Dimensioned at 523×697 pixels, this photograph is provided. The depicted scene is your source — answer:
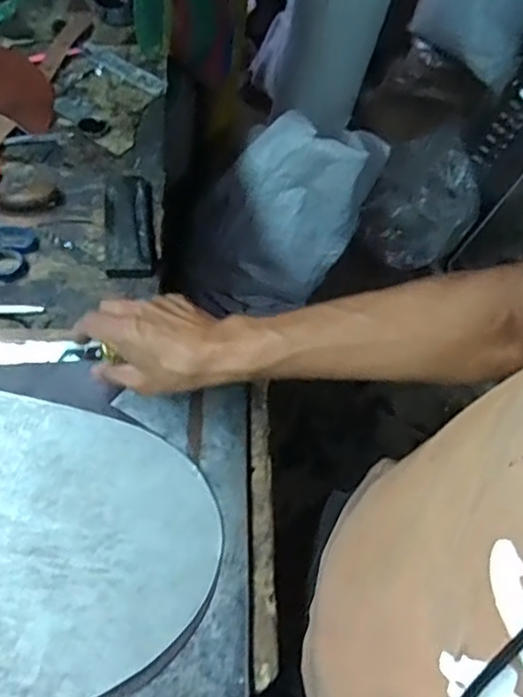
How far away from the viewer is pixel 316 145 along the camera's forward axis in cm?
115.7

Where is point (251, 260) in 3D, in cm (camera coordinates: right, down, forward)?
(-2.3, -18.8, 135.3)

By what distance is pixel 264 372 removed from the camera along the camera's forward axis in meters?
0.492

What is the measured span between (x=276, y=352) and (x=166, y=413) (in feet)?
0.487

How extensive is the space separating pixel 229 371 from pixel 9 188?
0.433 metres

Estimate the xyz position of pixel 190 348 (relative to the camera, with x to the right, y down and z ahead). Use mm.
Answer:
(-56, 0, 497)

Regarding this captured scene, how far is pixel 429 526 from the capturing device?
1.169ft

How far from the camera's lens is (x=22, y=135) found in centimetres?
82.0

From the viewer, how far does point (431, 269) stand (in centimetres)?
170.9

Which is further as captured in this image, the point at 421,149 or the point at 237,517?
the point at 421,149

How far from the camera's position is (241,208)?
4.277 ft

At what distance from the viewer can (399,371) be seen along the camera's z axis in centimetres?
47.3

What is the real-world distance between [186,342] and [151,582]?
7.72 inches

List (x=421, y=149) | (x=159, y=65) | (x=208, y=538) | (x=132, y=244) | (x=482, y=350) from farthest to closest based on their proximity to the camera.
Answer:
(x=421, y=149) → (x=159, y=65) → (x=132, y=244) → (x=208, y=538) → (x=482, y=350)

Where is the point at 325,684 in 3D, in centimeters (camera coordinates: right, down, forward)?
(4.1, 21.6, 41.5)

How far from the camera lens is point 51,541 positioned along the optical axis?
51.6cm

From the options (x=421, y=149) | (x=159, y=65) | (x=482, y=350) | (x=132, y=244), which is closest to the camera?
(x=482, y=350)

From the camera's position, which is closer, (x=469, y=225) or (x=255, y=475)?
(x=255, y=475)

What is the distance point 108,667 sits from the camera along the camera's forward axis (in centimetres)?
47.0

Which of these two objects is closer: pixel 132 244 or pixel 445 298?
pixel 445 298

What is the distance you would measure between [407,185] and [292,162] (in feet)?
1.896

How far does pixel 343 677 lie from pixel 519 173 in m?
1.573

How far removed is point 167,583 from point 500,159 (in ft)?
4.957
